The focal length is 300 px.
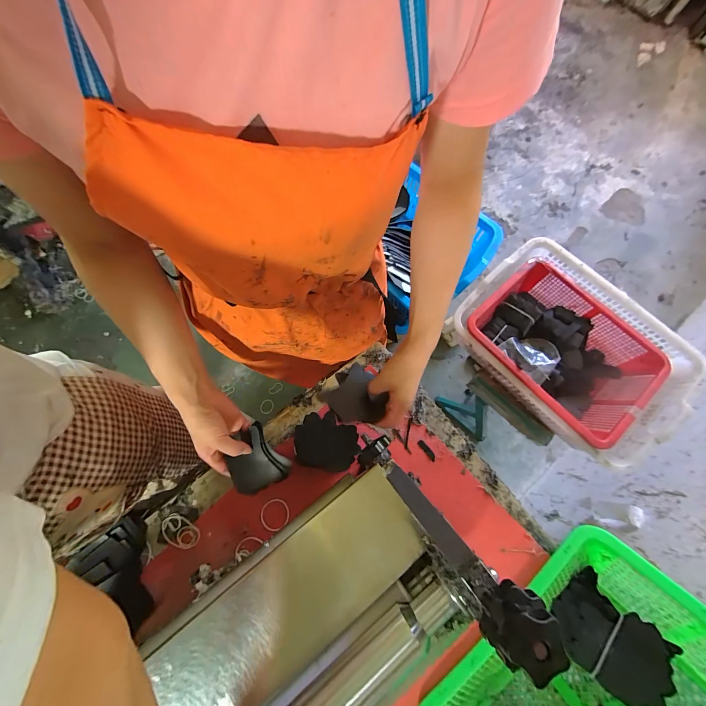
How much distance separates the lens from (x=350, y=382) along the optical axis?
0.465 m

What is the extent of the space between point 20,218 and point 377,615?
5.680ft

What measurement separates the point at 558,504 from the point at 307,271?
1115 millimetres

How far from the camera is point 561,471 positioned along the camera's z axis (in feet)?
3.581

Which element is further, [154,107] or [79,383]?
[79,383]

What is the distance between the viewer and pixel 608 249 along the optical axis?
4.748 feet

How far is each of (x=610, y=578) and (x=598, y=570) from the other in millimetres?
15

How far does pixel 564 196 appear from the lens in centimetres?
155.8

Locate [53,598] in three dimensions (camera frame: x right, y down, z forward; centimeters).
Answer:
(-14.3, 11.7, 14.4)

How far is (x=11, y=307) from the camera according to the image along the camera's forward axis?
4.030 feet

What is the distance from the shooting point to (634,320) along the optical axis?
0.720m

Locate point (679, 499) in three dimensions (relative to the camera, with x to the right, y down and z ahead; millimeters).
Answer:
(723, 325, 668)

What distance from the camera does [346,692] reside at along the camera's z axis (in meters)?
0.260

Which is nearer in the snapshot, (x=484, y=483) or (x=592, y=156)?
(x=484, y=483)

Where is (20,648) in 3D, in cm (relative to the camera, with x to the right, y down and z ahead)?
(-13.8, 12.3, 12.5)

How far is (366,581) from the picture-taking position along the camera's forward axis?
0.316 metres

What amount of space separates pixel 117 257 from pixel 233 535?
1.403ft

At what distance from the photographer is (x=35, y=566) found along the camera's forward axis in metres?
0.151

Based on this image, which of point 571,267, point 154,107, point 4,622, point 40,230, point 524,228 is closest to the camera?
point 4,622

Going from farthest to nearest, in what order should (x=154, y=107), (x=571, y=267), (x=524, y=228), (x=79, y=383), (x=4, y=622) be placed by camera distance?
(x=524, y=228)
(x=571, y=267)
(x=79, y=383)
(x=154, y=107)
(x=4, y=622)

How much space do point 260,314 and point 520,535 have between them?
1.715 ft

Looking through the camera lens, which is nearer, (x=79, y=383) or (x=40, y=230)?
(x=79, y=383)

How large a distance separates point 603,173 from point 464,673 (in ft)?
6.945
